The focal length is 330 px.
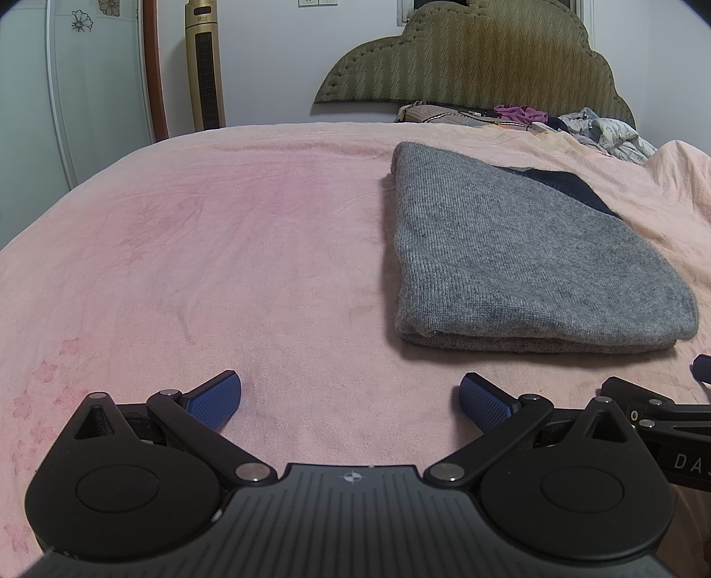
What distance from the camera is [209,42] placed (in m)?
0.935

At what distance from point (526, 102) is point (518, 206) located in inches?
68.40

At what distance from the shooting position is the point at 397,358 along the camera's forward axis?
151 mm

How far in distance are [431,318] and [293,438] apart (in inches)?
3.05

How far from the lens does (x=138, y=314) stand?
0.174 m

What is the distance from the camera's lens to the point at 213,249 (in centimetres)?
22.8

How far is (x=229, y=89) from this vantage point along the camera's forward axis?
124.4 centimetres

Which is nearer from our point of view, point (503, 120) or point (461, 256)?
point (461, 256)

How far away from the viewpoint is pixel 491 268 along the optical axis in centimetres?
16.5

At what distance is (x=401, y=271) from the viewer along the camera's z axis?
167 mm

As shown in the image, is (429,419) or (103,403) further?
(429,419)

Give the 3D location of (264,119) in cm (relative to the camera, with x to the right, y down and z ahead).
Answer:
(-42.0, -84.8, 137.1)

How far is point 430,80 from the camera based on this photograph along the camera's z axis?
1.291 meters

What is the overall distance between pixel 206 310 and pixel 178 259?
0.071 metres

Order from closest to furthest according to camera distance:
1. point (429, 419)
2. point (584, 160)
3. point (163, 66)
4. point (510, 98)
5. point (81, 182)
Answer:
1. point (429, 419)
2. point (584, 160)
3. point (81, 182)
4. point (163, 66)
5. point (510, 98)

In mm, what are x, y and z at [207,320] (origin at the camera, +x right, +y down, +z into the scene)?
(-80, 13, 170)

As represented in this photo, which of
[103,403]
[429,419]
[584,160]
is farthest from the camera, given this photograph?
[584,160]

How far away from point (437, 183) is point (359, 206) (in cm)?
8.1

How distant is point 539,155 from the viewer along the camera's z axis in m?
0.483

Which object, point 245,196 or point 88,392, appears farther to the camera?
point 245,196

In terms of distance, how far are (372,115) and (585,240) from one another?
148.7 centimetres

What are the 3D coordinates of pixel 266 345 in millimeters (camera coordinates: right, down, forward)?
(-42, 24, 157)

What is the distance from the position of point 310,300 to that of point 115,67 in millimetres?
1481
